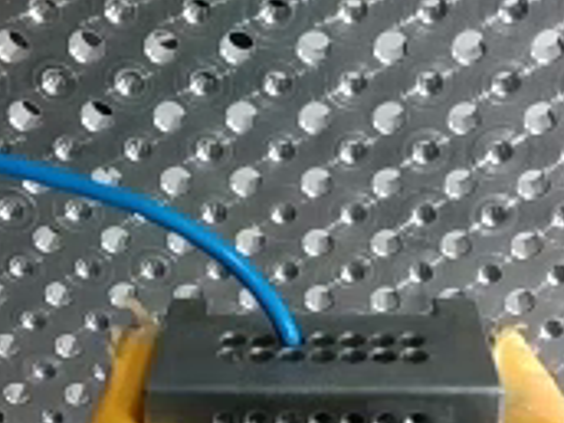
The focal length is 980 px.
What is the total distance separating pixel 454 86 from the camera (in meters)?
0.261

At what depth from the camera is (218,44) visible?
26.0 centimetres

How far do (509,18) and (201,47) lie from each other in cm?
8.0

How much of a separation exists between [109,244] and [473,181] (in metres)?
0.109

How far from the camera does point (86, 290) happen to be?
0.304 meters

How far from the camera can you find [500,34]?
25.2 cm

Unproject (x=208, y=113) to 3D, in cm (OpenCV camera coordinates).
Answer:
(-2.0, -2.7, 27.1)

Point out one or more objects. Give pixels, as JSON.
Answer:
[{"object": "connector", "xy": [319, 382]}]

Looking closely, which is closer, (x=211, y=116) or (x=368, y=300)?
(x=211, y=116)

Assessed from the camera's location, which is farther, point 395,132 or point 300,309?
point 300,309

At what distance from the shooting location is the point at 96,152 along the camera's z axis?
28.0cm

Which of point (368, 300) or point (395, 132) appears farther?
point (368, 300)

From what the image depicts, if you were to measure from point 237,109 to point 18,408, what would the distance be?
135mm

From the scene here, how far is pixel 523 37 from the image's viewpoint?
0.252 meters

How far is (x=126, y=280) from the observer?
301mm

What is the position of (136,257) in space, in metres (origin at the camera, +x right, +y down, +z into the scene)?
(-0.044, 0.014, 0.296)

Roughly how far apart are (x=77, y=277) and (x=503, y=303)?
0.425ft

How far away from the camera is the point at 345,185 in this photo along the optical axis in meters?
0.278
